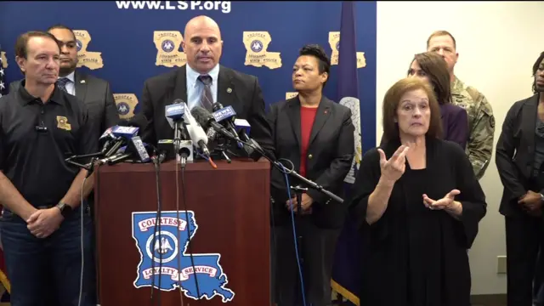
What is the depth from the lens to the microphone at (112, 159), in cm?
154.7
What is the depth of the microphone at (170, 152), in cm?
162.8
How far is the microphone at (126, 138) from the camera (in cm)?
161.1
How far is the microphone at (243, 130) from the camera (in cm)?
169.0
